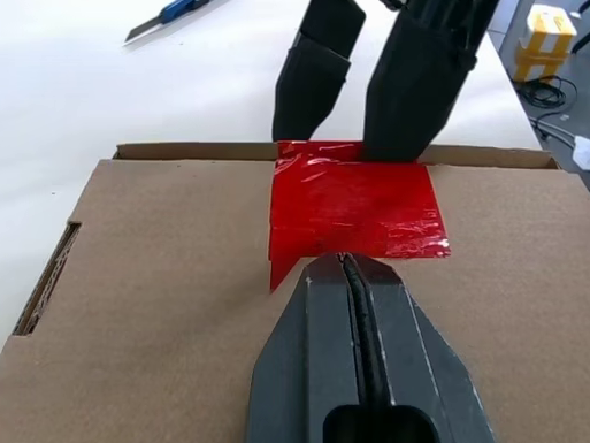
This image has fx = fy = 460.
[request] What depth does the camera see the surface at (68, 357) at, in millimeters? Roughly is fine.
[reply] Approx. 96 millimeters
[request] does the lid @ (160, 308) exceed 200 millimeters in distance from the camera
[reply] Nope
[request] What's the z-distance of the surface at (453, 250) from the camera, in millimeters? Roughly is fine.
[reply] Approx. 117 millimeters
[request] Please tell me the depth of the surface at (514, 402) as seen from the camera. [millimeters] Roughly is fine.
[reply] Approx. 87 millimeters
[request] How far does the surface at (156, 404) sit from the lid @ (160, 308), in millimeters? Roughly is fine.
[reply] Approx. 23 millimeters
